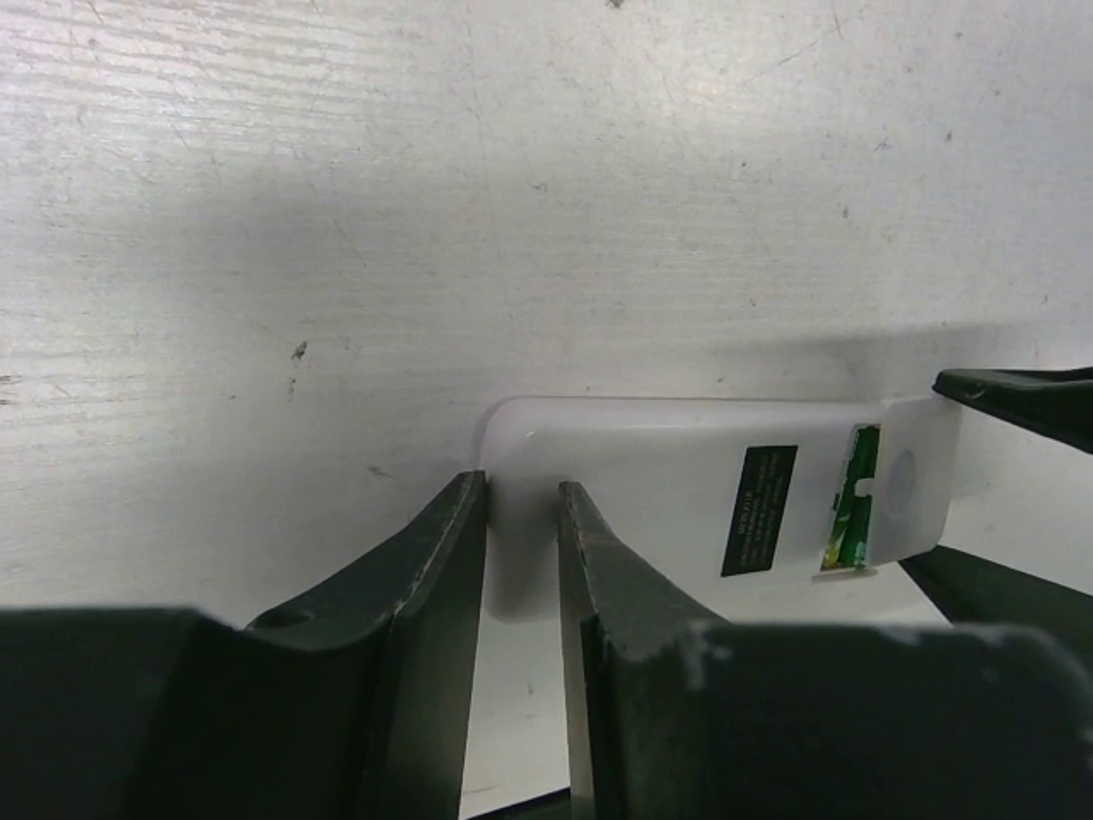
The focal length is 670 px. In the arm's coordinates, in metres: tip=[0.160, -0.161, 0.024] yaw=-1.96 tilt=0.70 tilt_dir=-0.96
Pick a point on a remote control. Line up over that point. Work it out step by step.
Remote control: pixel (683, 479)
Spot straight below the gripper: (513, 487)
Gap right in the image ≈ 0.043 m
Gap up in the image ≈ -0.002 m
Image right, in the arm's axes = (cos(yaw), sin(yaw)) = (cos(-1.96), sin(-1.96)) = (-0.379, -0.925)
Image up, in the arm's axes = (-sin(yaw), cos(yaw)) = (0.925, -0.379)
Move = gap right · image right + gap up · image up = 0.043 · (-0.379, -0.925) + (-0.002) · (0.925, -0.379) = (-0.018, -0.039) m
Target = tip + move = (0.160, -0.161) + (-0.018, -0.039) = (0.142, -0.200) m
Distance to move = √((-0.018)² + (-0.039)²) = 0.043 m
Lined up before the move (within 0.02 m)? 0.043 ≥ 0.02, so no
